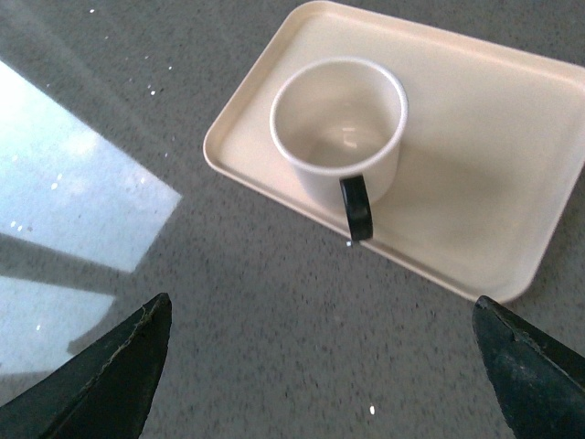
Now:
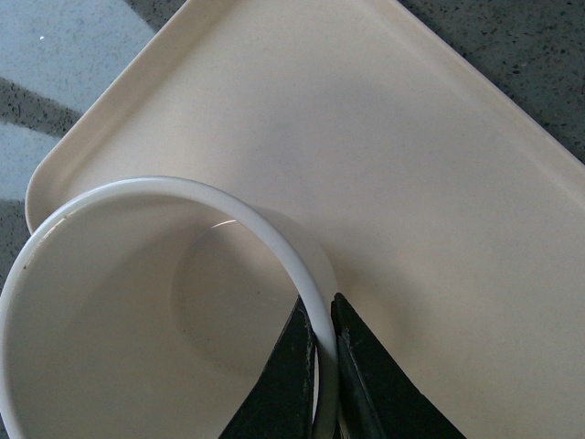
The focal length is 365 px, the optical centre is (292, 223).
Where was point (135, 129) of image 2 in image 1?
[254, 110]
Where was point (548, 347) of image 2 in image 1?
[508, 131]
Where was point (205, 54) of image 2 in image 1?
[281, 68]
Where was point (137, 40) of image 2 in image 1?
[243, 74]
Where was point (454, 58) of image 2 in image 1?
[404, 31]
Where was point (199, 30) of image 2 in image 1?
[275, 59]
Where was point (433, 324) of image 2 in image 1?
[445, 141]
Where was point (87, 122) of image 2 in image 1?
[229, 110]
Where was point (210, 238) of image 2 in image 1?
[314, 136]
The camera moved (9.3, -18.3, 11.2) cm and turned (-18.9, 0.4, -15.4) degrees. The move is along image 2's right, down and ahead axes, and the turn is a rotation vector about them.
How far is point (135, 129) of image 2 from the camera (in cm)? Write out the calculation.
Match in image 1: (254, 110)
Lens distortion: small
Without the rotation = (254, 110) rotated by (18.9, -0.4, 15.4) degrees = (300, -50)
Shift in y = -50 - 129 = -179 px
Pixels from centre = -50 - 223 = -273 px
Depth = (focal length · move down - pixels from centre · move ahead) / shift = (365 · (-18.3) - (-273) · 11.2) / (-179) = (-6679.5 - (-3057.6)) / (-179) = -3621.9 / (-179) = 20.2 cm
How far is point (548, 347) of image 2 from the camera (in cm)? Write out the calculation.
Match in image 1: (508, 131)
Lens distortion: small
Without the rotation = (508, 131) rotated by (18.9, -0.4, 15.4) degrees = (566, 61)
Shift in y = 61 - 347 = -286 px
Pixels from centre = 61 - 223 = -162 px
Depth = (focal length · move down - pixels from centre · move ahead) / shift = (365 · (-18.3) - (-162) · 11.2) / (-286) = (-6679.5 - (-1814.4)) / (-286) = -4865.1 / (-286) = 17.0 cm
